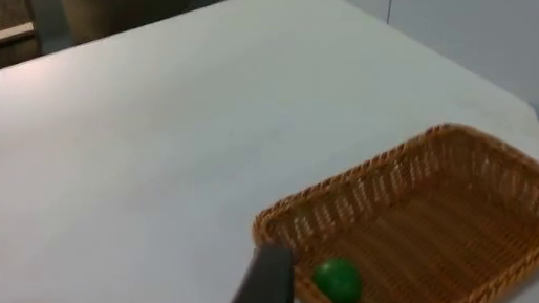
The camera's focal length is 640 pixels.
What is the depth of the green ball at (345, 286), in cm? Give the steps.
Actual size ≈ 4.2 cm
Edge pixels: (322, 263), (358, 299)
Size in the image = sqrt((358 - 322)^2 + (299 - 263)^2) = 51 px
Distance = focal length * actual size / size in the image = 640 * 4.2 / 51 = 52.7 cm
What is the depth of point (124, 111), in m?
0.823
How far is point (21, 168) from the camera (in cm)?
73.4
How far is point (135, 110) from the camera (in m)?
0.826
